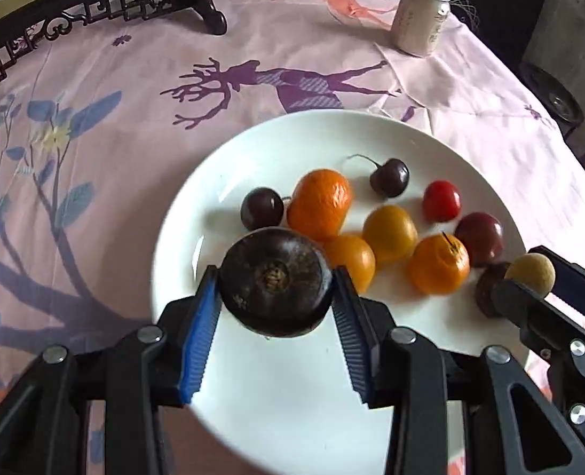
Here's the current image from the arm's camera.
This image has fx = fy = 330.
Work out how far the red tomato located at (441, 200) is from the camera's viewpoint.
Answer: 21.6 cm
Straight-line distance, the white plate located at (275, 410) to pixel (524, 231)?
Answer: 25.5 cm
The tan round fruit located at (530, 271) is how far from the camera?
Answer: 11.4 cm
Estimate how far from the lens the dark brown round fruit located at (275, 286) is.
Answer: 11.1 cm
